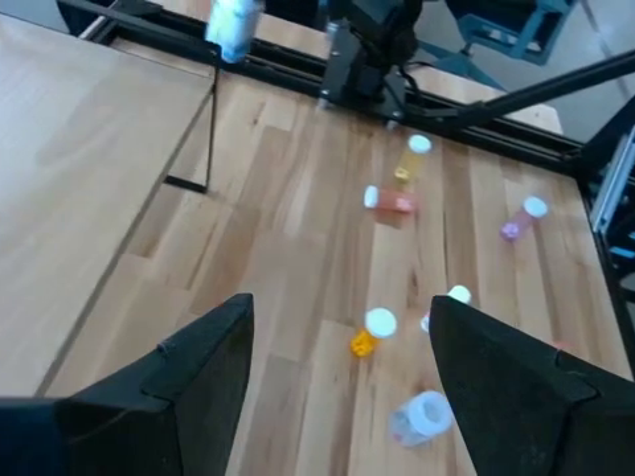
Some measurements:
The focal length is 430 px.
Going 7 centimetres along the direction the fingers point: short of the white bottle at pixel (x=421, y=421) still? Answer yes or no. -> yes
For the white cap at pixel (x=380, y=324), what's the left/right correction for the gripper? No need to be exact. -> 5 centimetres right
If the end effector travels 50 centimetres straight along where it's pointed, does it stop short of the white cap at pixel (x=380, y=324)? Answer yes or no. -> no
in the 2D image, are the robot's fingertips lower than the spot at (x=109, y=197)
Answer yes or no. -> yes
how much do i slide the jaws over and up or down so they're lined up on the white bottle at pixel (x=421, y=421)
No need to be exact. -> 8 centimetres right / 19 centimetres down
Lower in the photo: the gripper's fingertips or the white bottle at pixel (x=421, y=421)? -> the white bottle at pixel (x=421, y=421)
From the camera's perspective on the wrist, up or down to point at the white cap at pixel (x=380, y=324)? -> down
